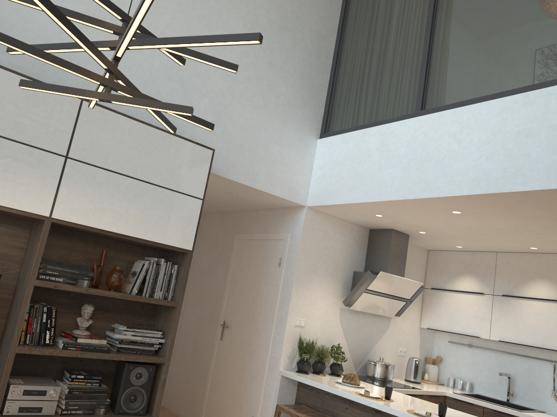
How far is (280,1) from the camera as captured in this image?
4.63 metres

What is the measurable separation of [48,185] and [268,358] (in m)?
2.60

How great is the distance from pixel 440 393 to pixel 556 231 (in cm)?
209

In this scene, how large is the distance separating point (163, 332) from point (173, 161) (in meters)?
1.24

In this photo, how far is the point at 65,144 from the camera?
3.01 m

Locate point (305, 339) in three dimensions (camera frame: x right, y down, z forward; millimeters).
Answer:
(260, 1240, 4574)

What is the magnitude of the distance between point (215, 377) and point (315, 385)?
1521mm

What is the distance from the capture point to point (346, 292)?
16.4 ft

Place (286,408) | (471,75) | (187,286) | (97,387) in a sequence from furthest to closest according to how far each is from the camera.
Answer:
1. (187,286)
2. (286,408)
3. (471,75)
4. (97,387)

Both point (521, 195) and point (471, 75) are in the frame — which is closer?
point (521, 195)

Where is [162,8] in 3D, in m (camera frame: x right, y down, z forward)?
(-0.93, -1.59, 3.84)

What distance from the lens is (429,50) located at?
161 inches

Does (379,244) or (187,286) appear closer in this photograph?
(379,244)

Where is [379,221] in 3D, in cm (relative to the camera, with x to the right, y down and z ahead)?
(101, 13, 481)

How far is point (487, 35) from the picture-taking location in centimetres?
368

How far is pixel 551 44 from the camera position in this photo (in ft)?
10.7

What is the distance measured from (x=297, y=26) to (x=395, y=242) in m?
2.41

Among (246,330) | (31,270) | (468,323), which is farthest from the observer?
(468,323)

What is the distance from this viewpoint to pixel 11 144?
2.82m

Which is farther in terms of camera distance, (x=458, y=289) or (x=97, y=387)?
(x=458, y=289)

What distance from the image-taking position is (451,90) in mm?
3797

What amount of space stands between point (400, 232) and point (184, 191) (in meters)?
2.57

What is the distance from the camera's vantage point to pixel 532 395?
4.94m
